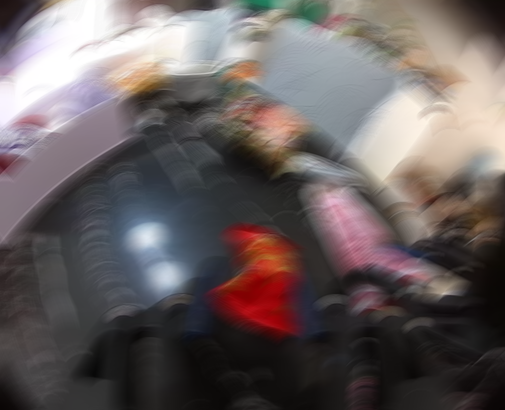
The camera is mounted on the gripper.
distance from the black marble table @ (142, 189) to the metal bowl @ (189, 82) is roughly 0.156 meters
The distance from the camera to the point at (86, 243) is 0.111 meters.
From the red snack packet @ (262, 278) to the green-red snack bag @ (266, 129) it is 0.137 meters.
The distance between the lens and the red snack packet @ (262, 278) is 0.094 meters.
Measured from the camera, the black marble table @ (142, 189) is 0.150 meters away.
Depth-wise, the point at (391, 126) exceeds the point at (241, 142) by 0.863 meters.
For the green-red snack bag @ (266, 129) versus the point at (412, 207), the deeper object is the point at (412, 207).
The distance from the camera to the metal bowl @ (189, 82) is 0.198 meters.
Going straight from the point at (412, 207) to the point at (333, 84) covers 1.941 meters.
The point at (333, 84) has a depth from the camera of 0.401 meters.
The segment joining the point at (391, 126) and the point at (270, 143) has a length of 1.463 meters.
